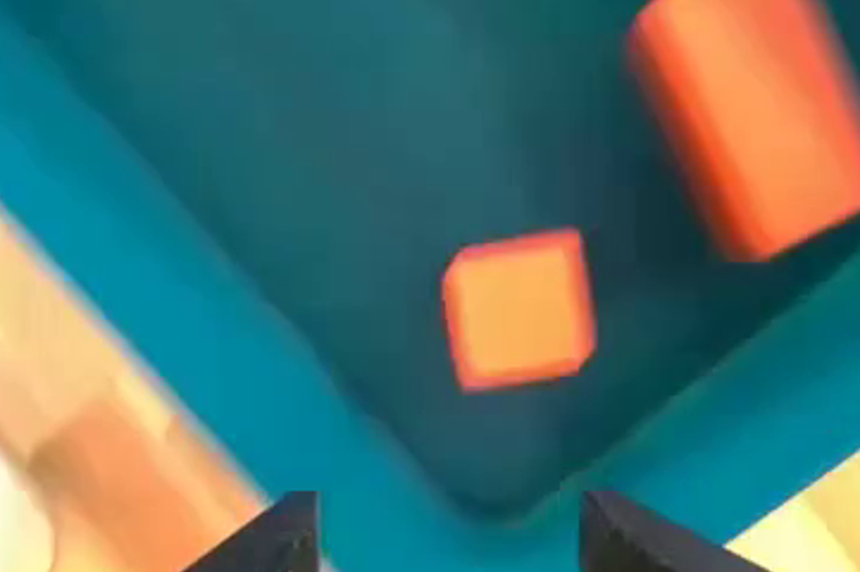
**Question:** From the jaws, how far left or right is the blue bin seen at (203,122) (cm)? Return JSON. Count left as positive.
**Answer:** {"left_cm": 6}

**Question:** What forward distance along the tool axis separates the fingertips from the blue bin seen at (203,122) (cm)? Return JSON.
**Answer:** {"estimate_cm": 13}

